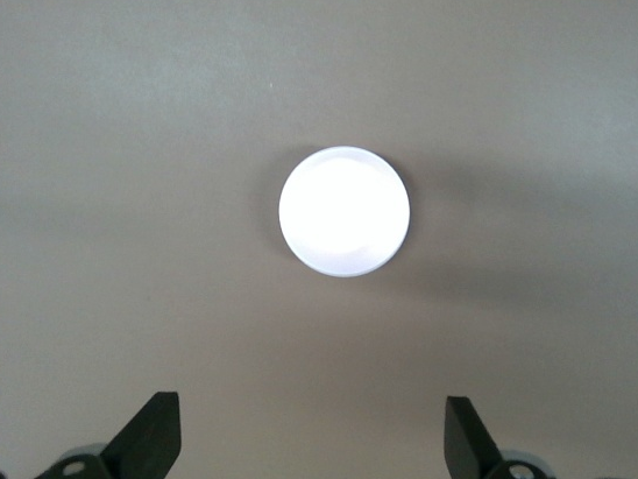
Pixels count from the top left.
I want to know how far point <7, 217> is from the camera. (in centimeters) 47.4 cm.
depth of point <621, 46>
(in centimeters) 40.4 cm.
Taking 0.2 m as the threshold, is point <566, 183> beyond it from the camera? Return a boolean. True
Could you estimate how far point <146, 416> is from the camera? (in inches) 5.3 in.
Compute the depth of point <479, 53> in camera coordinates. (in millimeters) 413 mm.
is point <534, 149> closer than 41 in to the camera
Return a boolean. True
